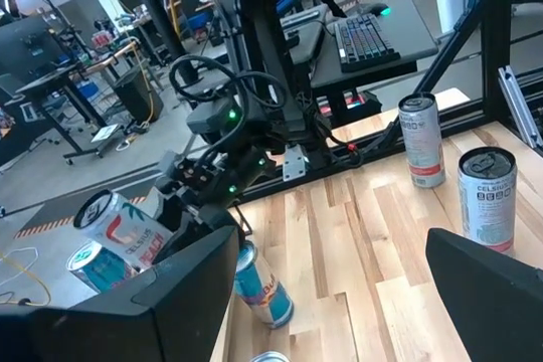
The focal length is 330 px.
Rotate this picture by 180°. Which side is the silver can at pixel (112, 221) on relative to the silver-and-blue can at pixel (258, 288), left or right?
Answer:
right
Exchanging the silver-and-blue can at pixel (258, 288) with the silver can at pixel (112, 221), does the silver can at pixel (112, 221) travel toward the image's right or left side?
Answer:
right
